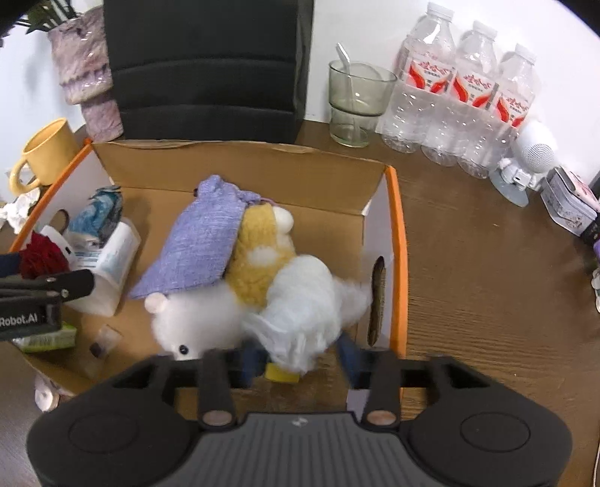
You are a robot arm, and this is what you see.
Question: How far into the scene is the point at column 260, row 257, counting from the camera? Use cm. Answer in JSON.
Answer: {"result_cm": 18.2}

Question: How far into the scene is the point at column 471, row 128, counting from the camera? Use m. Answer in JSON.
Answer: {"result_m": 0.301}

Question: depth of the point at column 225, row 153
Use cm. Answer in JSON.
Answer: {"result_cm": 24.0}

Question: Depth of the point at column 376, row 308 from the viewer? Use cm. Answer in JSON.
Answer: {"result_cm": 19.2}

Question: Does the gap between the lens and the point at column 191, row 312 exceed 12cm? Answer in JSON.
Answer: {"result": true}

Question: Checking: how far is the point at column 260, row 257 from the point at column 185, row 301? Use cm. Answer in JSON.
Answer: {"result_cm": 5.8}

